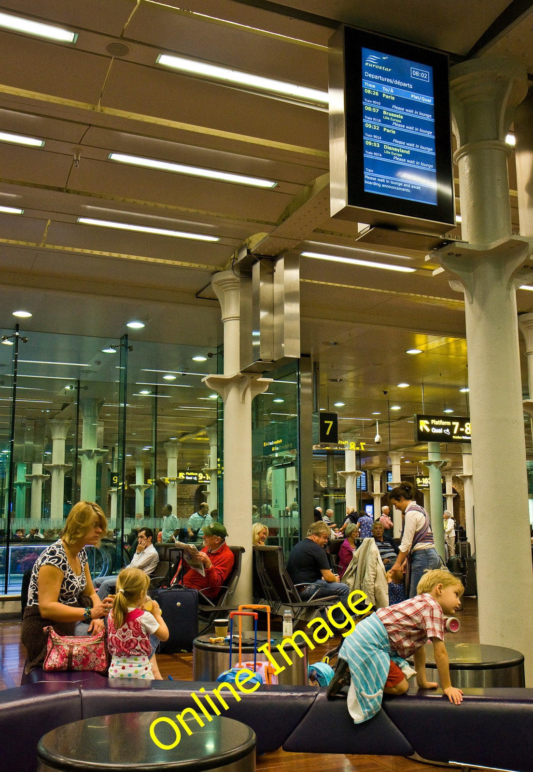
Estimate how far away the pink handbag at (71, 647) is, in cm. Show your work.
Opposite edges: (44, 660), (109, 660)
Physical span ~ 34.4 cm
Apparent span = 109 - 44 = 65 px
Focal length ~ 720 px
Distance from the camera = focal length * physical span / apparent span = 720 * 34.4 / 65 = 381.0 cm
